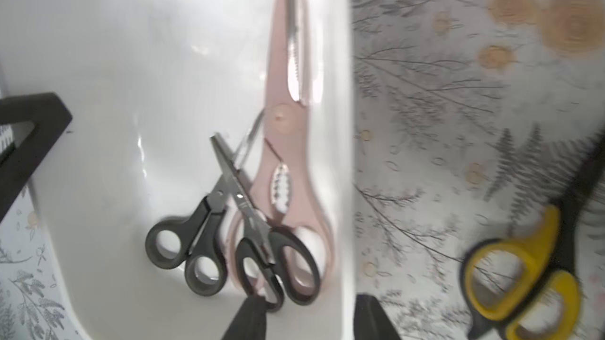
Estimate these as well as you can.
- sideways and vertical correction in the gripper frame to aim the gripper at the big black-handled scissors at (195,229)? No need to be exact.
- 3 inches left, then 3 inches down
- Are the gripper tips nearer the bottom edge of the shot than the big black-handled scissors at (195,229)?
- yes
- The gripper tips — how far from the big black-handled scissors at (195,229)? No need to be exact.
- 6 inches
